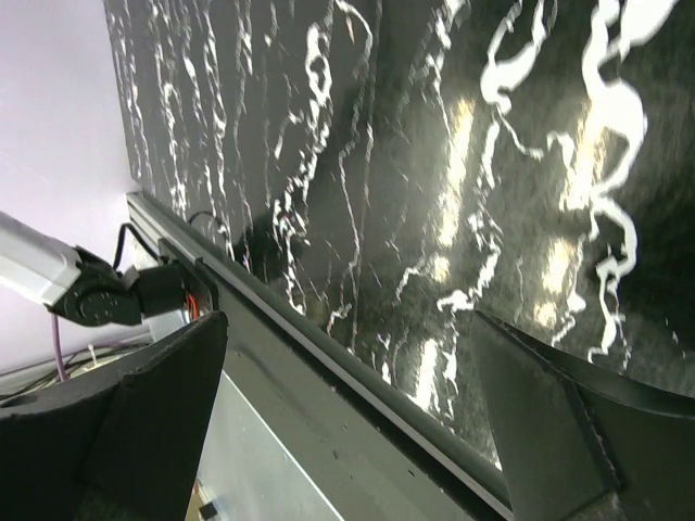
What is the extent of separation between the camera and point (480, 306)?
0.20m

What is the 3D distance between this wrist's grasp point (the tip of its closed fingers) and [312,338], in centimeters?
20.0

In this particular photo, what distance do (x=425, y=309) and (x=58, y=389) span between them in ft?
0.58

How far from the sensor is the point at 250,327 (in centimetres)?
42.7

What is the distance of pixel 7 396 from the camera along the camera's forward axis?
2.422ft

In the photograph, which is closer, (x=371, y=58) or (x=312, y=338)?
(x=371, y=58)

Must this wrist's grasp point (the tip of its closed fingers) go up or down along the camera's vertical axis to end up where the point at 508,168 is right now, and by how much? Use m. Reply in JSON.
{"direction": "up", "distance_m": 0.059}

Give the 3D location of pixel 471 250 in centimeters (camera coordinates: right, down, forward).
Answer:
(5.6, -0.7, 19.7)

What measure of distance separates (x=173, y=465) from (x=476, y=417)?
6.21 inches

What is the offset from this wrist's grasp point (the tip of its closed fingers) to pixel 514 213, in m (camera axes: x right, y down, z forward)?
(0.069, -0.041, 0.027)

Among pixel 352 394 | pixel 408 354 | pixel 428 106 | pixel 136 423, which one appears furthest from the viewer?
pixel 352 394

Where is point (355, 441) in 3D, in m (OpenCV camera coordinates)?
(0.003, 0.131, 0.314)

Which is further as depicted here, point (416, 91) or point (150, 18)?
point (150, 18)

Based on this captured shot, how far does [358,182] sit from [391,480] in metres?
0.20

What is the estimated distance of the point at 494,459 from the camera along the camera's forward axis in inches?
8.31

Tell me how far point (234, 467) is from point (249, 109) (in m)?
0.49

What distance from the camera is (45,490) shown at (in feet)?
0.21

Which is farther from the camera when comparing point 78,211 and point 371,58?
point 78,211

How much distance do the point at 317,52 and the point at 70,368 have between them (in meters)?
0.80

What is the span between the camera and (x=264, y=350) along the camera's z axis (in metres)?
0.41

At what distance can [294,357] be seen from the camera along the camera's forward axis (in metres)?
0.36

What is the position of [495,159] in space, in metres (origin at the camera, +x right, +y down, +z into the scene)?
(0.060, -0.044, 0.177)

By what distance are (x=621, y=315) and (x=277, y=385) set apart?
1.045 feet

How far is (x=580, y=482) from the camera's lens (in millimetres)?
79

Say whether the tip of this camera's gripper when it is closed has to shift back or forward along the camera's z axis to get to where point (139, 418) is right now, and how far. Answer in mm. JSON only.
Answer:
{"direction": "back", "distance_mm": 61}

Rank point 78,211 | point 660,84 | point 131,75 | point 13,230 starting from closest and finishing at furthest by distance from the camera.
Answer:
1. point 660,84
2. point 13,230
3. point 131,75
4. point 78,211

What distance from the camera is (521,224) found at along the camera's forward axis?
174 mm
